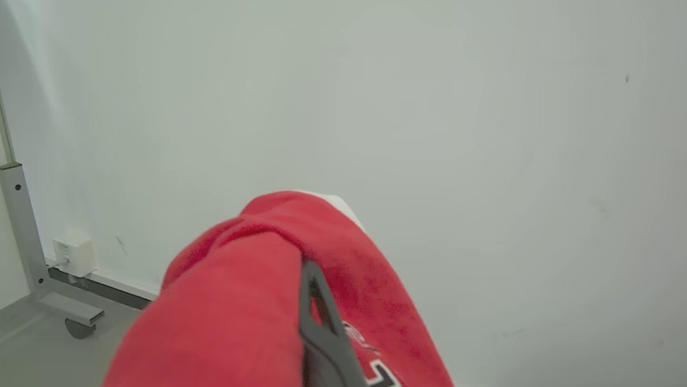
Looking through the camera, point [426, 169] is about 24 in away.
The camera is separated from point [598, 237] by 22 in.
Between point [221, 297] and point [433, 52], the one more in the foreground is point [221, 297].
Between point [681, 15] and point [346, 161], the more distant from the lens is point [346, 161].
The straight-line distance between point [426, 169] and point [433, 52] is 6 in.
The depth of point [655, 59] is 20 in.
